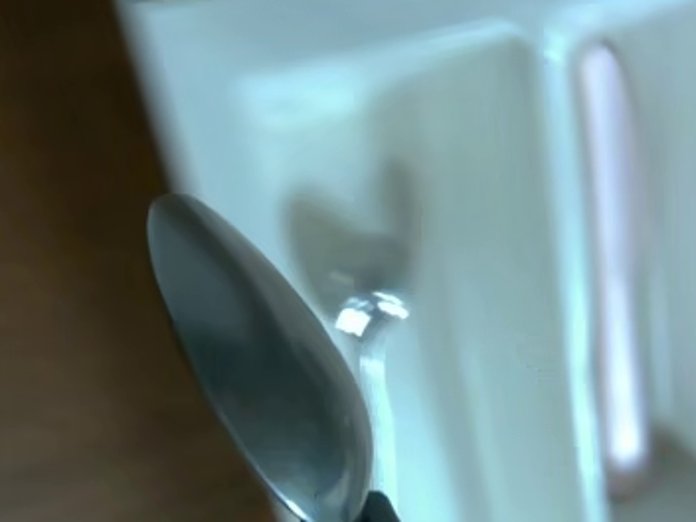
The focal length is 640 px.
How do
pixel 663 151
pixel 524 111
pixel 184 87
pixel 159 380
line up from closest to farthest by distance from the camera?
pixel 184 87
pixel 524 111
pixel 159 380
pixel 663 151

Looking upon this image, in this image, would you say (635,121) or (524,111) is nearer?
(524,111)

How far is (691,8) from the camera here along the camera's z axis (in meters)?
0.193

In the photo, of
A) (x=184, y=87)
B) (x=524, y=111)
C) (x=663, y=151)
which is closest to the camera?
(x=184, y=87)

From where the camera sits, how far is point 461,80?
0.581 ft

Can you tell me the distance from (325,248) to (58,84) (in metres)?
0.087

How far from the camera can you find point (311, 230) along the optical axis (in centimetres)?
19.9

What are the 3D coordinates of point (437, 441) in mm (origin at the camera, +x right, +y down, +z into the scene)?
(33, 66, 229)

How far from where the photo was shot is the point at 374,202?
20.5 centimetres

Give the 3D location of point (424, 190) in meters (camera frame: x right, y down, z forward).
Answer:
(0.024, -0.022, 0.205)

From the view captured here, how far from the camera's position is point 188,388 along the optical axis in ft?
0.659

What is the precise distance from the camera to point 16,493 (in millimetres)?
190

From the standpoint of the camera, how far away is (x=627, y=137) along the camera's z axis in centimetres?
22.3

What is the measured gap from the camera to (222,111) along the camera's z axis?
0.143 m

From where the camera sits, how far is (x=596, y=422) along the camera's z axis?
0.807 ft

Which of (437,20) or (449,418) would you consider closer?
(437,20)

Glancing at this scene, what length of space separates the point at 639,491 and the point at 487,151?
16.3cm

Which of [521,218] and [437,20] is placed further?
[521,218]

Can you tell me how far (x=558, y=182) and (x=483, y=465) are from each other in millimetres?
116

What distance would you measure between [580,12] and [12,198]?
15.7 centimetres

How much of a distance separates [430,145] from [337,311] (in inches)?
2.33

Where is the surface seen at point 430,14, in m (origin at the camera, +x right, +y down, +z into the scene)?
(0.019, -0.057, 0.152)

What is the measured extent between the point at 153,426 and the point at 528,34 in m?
0.156
